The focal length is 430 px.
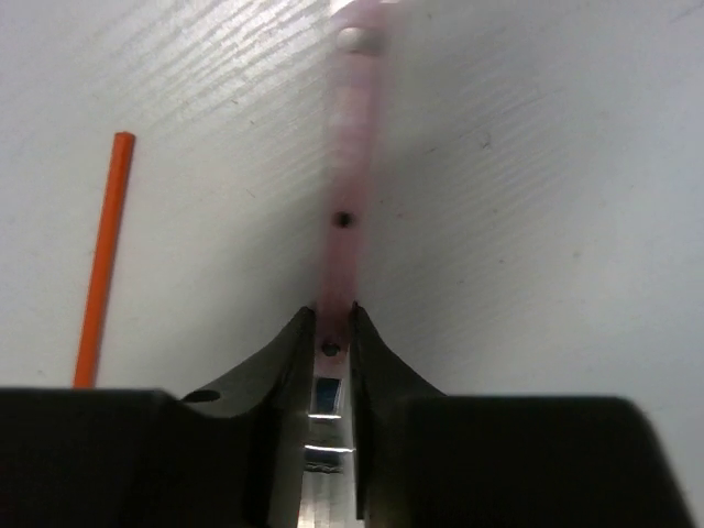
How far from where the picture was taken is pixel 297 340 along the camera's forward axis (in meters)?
0.11

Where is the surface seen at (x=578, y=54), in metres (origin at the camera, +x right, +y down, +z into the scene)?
(0.059, -0.056, 0.111)

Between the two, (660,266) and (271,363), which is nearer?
(271,363)

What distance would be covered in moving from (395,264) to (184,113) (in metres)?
0.08

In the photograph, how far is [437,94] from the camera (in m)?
0.12

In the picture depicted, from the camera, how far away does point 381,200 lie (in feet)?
0.43

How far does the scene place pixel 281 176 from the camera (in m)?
0.13

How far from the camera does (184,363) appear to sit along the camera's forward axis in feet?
0.53

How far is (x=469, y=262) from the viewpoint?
139 mm

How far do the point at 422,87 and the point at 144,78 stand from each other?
75 mm

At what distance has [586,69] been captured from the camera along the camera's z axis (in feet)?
0.37

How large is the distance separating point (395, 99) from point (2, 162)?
0.12 m

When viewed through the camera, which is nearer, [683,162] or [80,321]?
[683,162]

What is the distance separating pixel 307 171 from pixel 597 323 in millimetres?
112

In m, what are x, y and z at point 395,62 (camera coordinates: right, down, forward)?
(0.011, -0.055, 0.112)

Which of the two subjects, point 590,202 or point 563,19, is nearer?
point 563,19

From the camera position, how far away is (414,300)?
0.15 meters
